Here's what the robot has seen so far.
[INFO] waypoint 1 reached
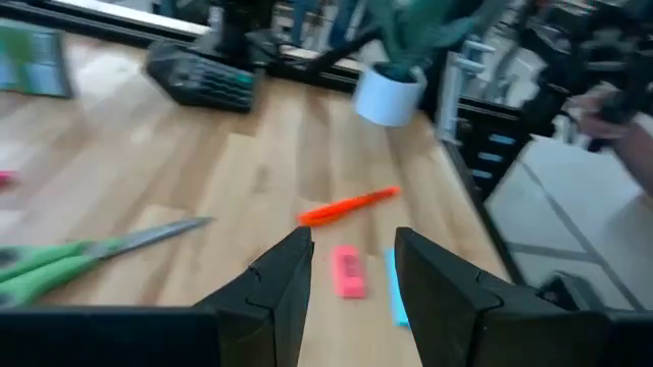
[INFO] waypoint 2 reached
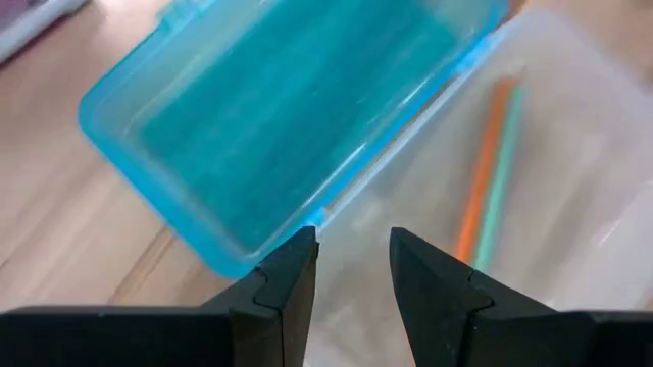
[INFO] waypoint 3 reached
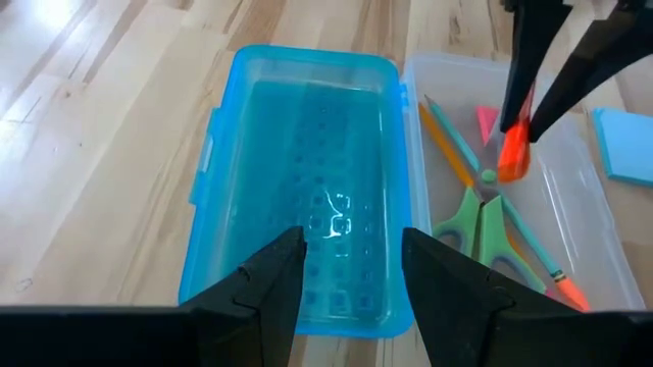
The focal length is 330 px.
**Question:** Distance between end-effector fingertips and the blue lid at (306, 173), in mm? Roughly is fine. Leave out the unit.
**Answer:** 154

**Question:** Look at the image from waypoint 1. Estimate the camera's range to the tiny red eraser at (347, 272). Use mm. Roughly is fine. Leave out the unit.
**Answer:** 295

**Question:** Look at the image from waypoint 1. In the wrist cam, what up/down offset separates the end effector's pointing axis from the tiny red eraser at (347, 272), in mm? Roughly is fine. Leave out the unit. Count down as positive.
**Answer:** 118

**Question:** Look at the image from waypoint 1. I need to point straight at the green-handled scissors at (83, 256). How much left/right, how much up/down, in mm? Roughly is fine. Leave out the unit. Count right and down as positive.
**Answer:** -194, 77

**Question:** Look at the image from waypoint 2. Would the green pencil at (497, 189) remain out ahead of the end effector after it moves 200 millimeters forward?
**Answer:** No.

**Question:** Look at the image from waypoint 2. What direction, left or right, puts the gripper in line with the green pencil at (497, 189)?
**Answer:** right

